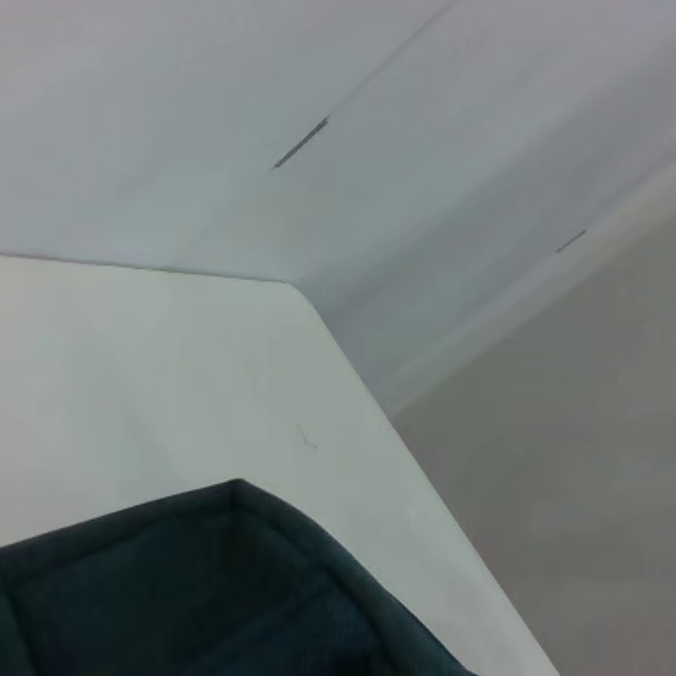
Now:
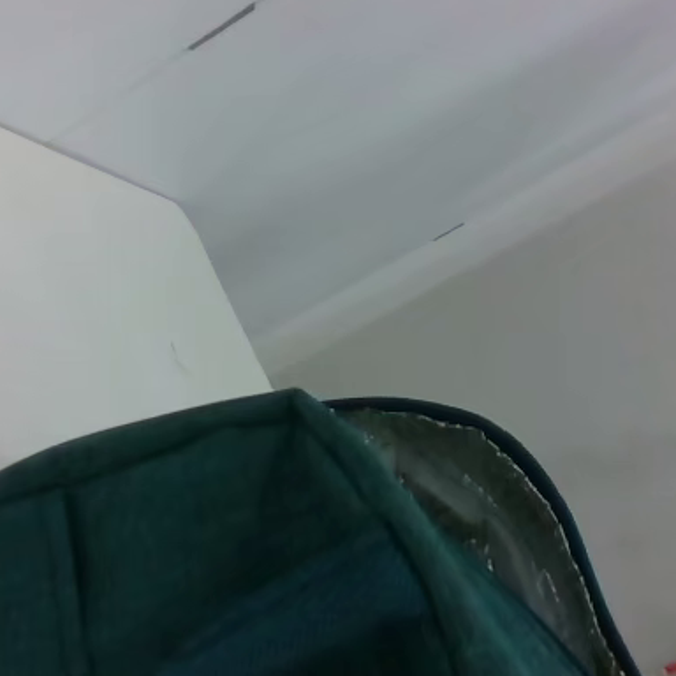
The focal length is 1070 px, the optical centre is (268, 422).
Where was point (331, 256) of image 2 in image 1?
[453, 290]
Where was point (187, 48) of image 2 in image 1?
[272, 168]
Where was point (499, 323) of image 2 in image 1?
[640, 317]
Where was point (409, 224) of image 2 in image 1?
[525, 247]
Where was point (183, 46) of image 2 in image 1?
[268, 168]
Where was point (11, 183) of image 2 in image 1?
[137, 315]
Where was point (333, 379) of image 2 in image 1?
[480, 395]
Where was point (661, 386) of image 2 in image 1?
out of view
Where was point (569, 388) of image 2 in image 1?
out of view
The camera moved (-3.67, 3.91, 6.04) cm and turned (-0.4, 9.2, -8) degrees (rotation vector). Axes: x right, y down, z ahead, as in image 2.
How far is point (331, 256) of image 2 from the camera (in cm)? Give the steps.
In image 1: (453, 290)
Lens distortion: small
Corrected for the turn = (453, 290) rotated by (0.4, -9.2, 8) degrees = (297, 299)
Parallax in y = 299 − 256 = 43 px
Pixels from centre = 299 − 422 = -123 px
Depth = (focal length × move down − pixels from centre × move ahead) ÷ parallax = (1070 × 3.91 − (-123) × 6.04) ÷ 43 = (4183.7 − (-742.92)) ÷ 43 = 4926.62 ÷ 43 = 114.6 cm
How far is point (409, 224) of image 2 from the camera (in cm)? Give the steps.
In image 1: (525, 247)
Lens distortion: small
Corrected for the turn = (525, 247) rotated by (0.4, -9.2, 8) degrees = (371, 269)
Parallax in y = 269 − 224 = 45 px
Pixels from centre = 269 − 422 = -153 px
Depth = (focal length × move down − pixels from centre × move ahead) ÷ parallax = (1070 × 3.91 − (-153) × 6.04) ÷ 45 = (4183.7 − (-924.12)) ÷ 45 = 5107.82 ÷ 45 = 113.5 cm
